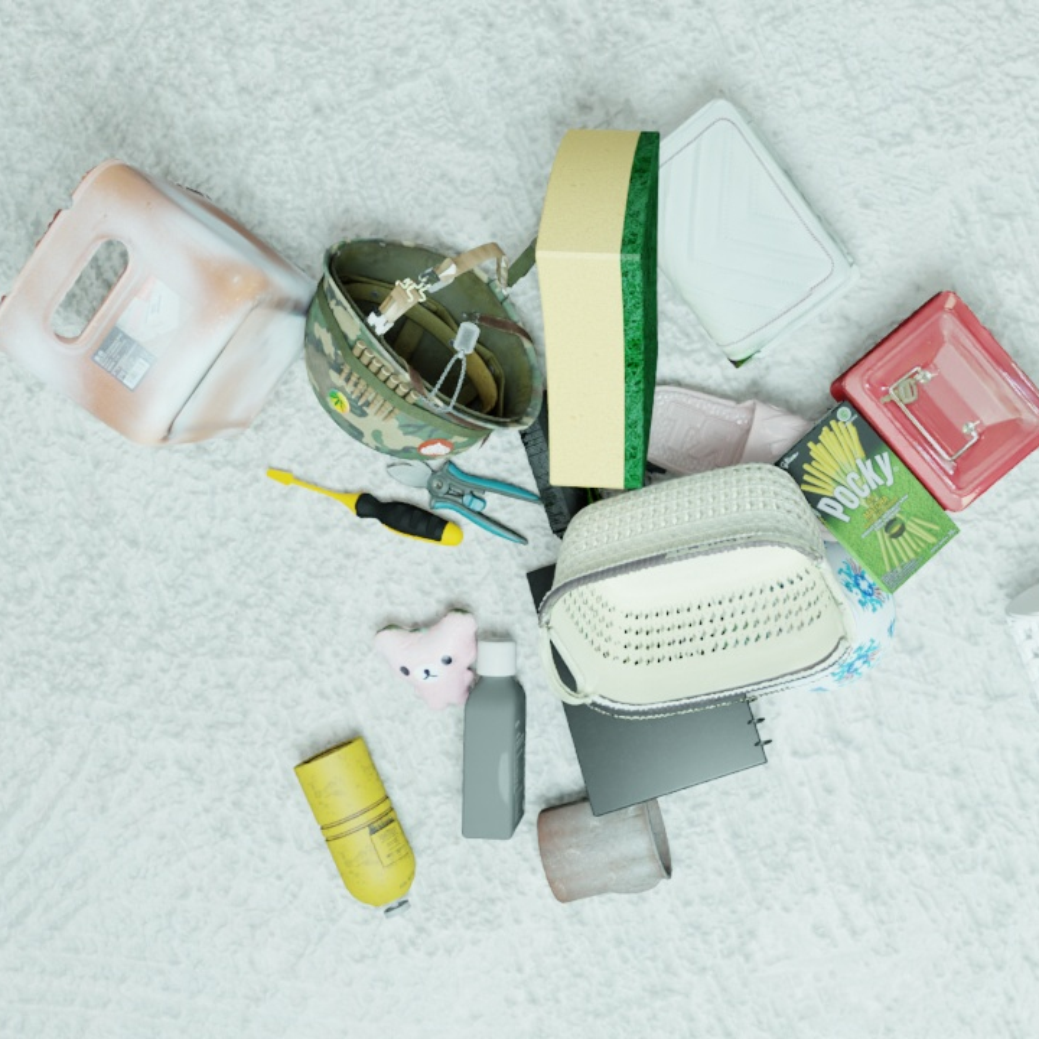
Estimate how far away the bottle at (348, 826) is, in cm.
123.1
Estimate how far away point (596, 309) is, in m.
1.037
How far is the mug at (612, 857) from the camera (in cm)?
121.4
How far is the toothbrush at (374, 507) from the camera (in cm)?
123.2
